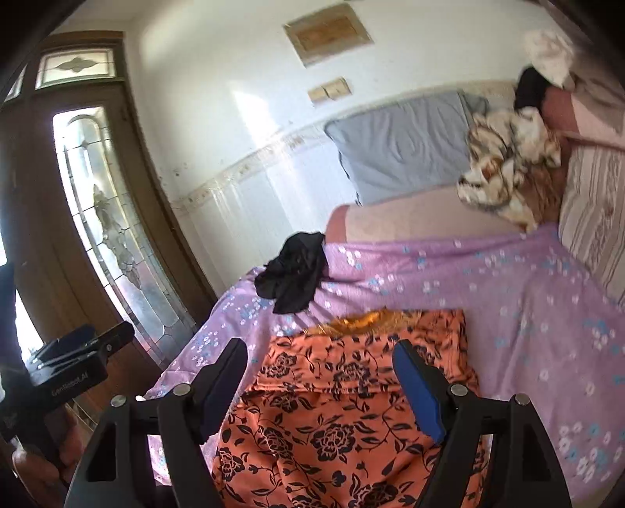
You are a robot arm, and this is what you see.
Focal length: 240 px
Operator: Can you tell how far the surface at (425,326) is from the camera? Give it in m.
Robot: It's roughly 0.471 m from the lens.
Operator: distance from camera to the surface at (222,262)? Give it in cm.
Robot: I'd say 137.3 cm.
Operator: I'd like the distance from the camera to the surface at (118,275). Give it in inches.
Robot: About 33.0 in from the camera.
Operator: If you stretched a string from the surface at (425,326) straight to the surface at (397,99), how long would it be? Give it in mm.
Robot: I get 863 mm.
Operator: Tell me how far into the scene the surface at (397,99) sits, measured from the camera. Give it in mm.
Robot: The depth is 734 mm.
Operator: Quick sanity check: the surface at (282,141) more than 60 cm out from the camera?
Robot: Yes
